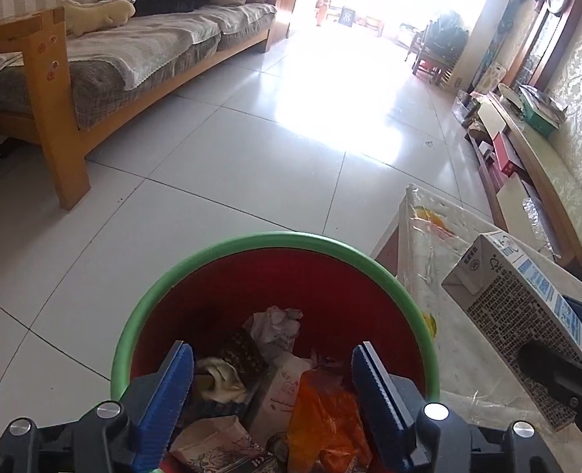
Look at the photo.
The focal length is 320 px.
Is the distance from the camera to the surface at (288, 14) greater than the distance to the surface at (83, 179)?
Yes.
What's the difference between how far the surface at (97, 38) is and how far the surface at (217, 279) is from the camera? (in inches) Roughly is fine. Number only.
22
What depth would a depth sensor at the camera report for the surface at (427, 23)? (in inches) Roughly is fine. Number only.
98
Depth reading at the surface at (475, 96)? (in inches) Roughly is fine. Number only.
80
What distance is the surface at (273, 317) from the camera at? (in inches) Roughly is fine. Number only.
12
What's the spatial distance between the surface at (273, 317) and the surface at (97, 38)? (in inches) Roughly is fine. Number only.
46
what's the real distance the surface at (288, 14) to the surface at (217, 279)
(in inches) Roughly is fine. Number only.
107
